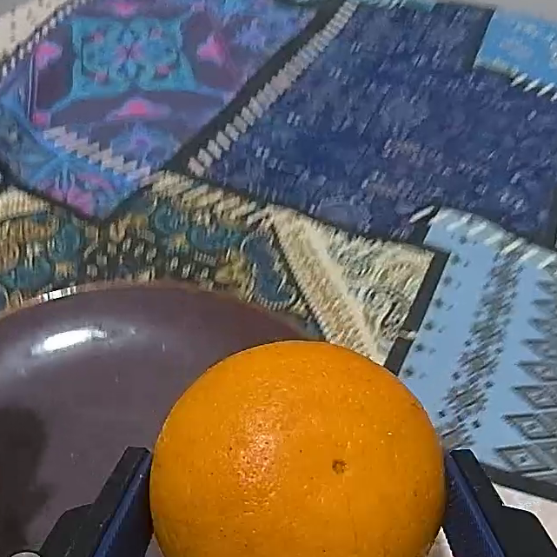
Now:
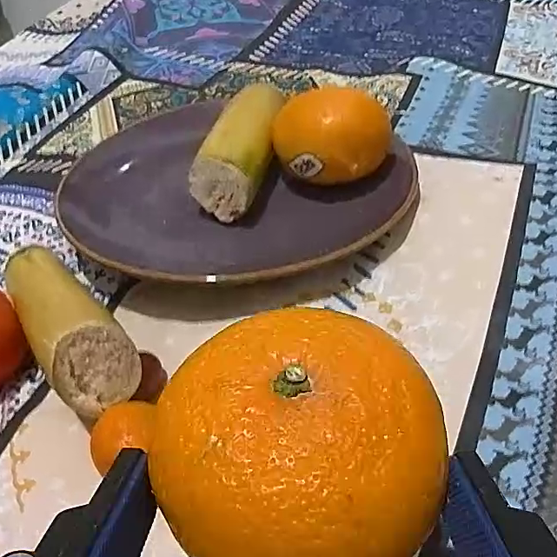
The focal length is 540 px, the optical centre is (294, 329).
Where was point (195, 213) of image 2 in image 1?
out of view
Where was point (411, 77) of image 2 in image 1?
[432, 256]
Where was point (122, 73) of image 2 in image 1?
[2, 177]
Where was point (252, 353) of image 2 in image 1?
moved
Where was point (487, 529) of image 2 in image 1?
on the gripper
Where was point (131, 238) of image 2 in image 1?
out of view
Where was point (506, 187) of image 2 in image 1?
out of view
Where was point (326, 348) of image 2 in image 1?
moved
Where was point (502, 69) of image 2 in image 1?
out of view
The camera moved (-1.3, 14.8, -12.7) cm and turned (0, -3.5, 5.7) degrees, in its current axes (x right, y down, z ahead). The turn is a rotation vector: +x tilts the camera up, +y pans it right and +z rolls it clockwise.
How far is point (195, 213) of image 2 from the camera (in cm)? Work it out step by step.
In image 1: out of view, so can't triangulate
Depth ≈ 27.1 cm
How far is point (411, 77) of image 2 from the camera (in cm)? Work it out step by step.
In image 1: (432, 256)
Lens distortion: too large to triangulate
Depth ≈ 37.1 cm
